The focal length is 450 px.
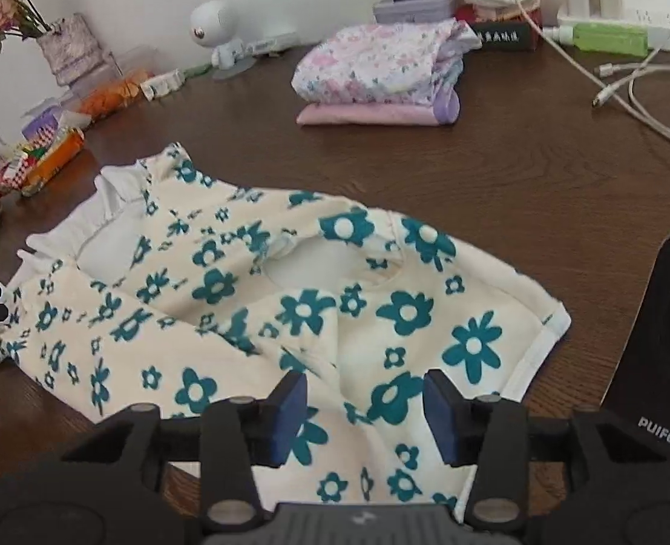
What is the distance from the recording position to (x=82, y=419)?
0.797ft

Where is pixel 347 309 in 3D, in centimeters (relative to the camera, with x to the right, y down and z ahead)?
(0.7, 1.9, 23.6)

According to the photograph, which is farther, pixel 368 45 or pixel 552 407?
pixel 368 45

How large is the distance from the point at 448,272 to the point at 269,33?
656mm

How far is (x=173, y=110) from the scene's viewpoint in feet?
1.84

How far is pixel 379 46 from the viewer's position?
380mm

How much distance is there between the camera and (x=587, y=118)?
0.33m

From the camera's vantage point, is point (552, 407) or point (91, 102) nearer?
point (552, 407)

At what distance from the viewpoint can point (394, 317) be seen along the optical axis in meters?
0.23

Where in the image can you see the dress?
[258,297]

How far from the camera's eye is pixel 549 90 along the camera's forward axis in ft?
1.22

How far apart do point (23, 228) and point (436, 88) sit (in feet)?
1.65

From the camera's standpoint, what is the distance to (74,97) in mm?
659

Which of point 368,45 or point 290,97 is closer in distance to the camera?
point 368,45

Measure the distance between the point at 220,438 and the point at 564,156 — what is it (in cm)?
32.0

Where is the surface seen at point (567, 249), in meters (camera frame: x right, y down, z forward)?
(0.138, -0.014, 0.244)

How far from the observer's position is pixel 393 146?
0.36 meters

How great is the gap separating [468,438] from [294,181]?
0.30 m
